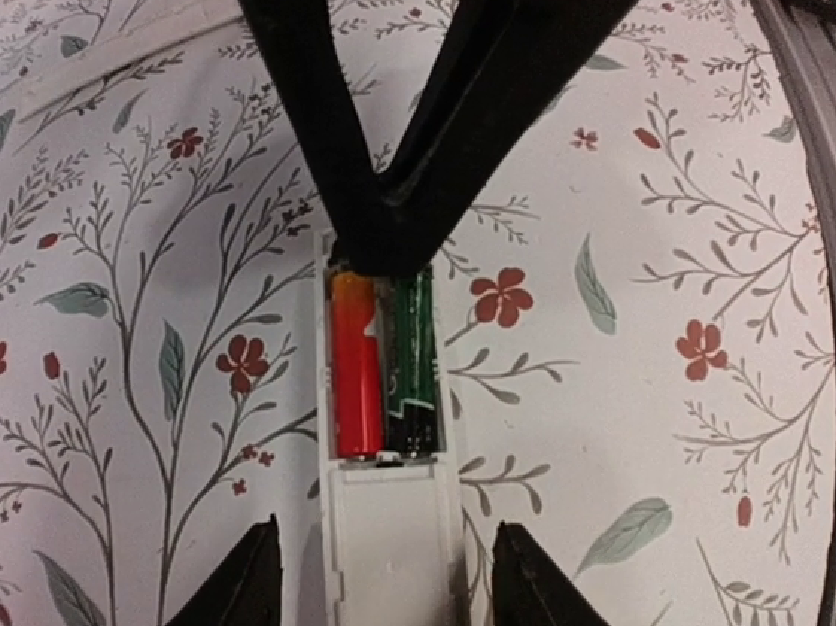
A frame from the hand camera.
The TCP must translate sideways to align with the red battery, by seven millimetres to the left.
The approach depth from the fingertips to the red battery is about thirty-one millimetres.
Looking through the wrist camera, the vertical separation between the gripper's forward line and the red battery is twenty-five millimetres up.
